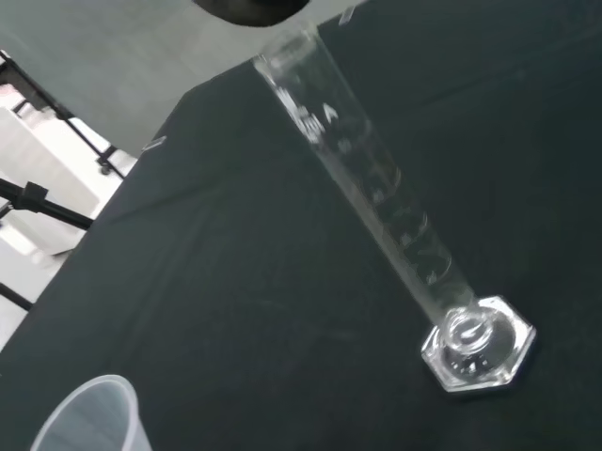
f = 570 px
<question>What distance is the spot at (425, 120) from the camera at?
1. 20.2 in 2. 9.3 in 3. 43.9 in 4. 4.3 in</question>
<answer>1. 20.2 in</answer>
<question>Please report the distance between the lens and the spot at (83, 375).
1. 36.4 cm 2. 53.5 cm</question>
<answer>2. 53.5 cm</answer>
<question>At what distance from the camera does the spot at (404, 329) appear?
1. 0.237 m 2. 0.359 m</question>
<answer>2. 0.359 m</answer>
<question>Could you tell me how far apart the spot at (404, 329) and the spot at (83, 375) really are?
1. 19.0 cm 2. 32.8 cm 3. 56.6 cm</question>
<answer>2. 32.8 cm</answer>
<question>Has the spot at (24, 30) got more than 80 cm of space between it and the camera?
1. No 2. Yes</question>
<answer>2. Yes</answer>
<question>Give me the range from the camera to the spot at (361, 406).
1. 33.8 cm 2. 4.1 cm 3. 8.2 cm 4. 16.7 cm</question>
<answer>1. 33.8 cm</answer>
